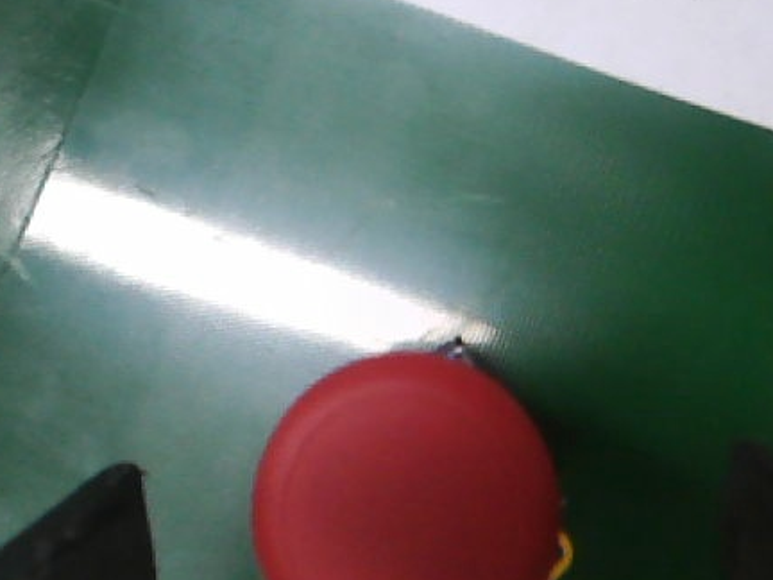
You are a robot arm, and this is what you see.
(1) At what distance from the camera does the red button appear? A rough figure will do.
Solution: 12 cm.
